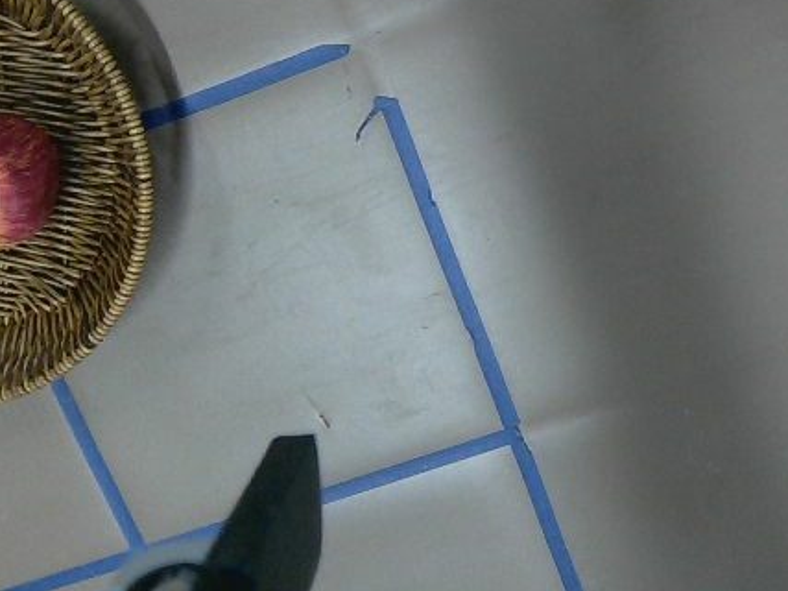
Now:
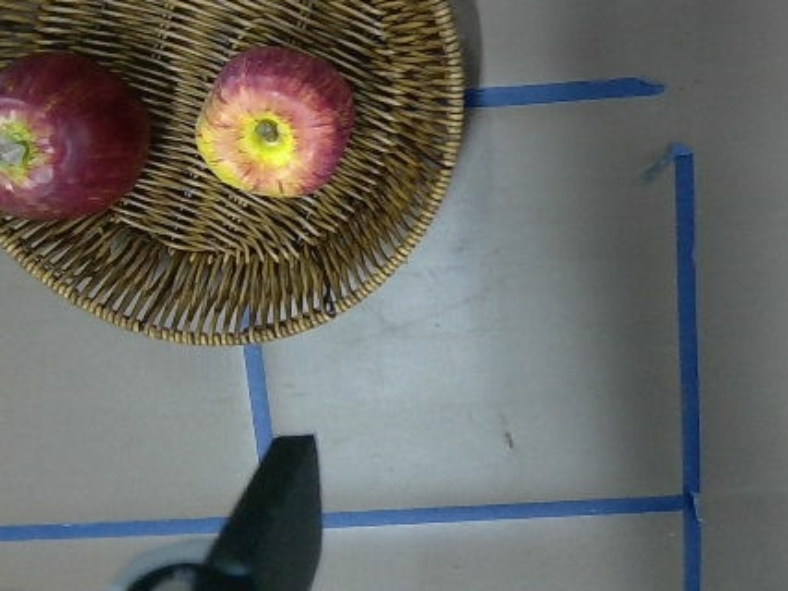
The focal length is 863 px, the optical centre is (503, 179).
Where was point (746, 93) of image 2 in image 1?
[425, 30]
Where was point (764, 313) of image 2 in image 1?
[519, 233]
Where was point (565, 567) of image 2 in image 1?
[421, 529]
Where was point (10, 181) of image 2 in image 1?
out of view
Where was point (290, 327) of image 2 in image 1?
[57, 368]
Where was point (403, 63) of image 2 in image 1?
[95, 95]
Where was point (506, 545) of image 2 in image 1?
[358, 521]
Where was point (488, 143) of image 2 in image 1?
[207, 146]
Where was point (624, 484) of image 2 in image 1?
[447, 434]
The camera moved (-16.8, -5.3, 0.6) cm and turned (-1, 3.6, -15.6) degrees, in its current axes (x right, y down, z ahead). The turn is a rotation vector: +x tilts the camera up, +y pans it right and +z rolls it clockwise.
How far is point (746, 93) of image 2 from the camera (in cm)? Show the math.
Match in image 1: (425, 30)
Lens distortion: small
Without the rotation = (425, 30) rotated by (1, -3.6, 15.6) degrees = (416, -9)
Parallax in x = 416 - 746 = -330 px
Pixels from centre = 416 - 503 = -87 px
Depth = (focal length × move right - pixels from centre × move ahead) / parallax = (863 × (-16.8) - (-87) × 0.6) / (-330) = (-14498.4 - (-52.2)) / (-330) = -14446.2 / (-330) = 43.8 cm
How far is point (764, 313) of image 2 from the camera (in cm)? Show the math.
Match in image 1: (519, 233)
Lens distortion: small
Without the rotation = (519, 233) rotated by (1, -3.6, 15.6) degrees = (452, 213)
Parallax in x = 452 - 764 = -312 px
Pixels from centre = 452 - 503 = -51 px
Depth = (focal length × move right - pixels from centre × move ahead) / parallax = (863 × (-16.8) - (-51) × 0.6) / (-312) = (-14498.4 - (-30.6)) / (-312) = -14467.8 / (-312) = 46.4 cm
